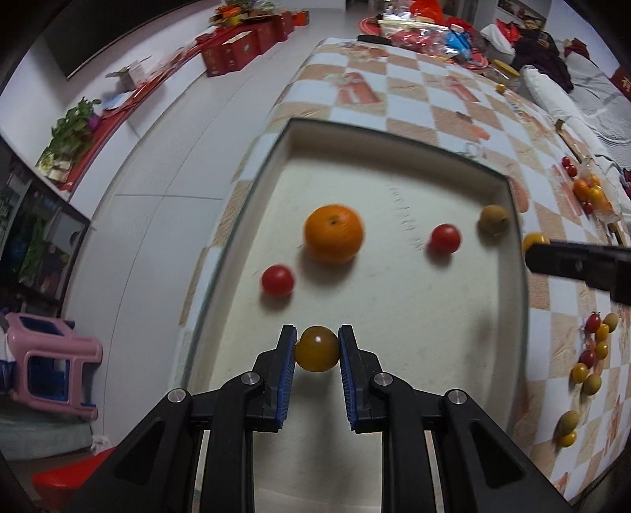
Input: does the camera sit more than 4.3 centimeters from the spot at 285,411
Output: Yep.
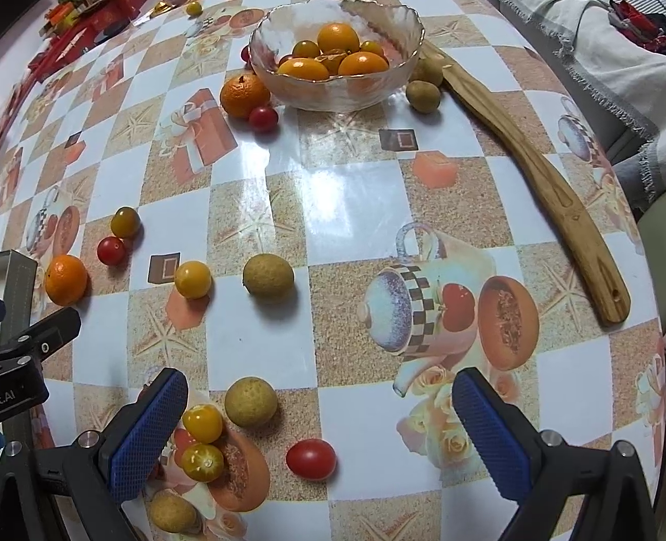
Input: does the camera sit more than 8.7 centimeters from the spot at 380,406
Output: Yep.
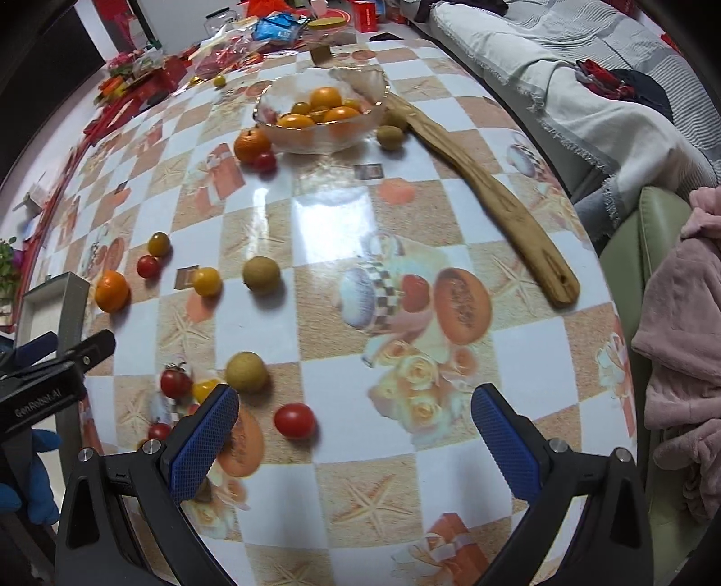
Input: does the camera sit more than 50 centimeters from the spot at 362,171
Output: Nope.
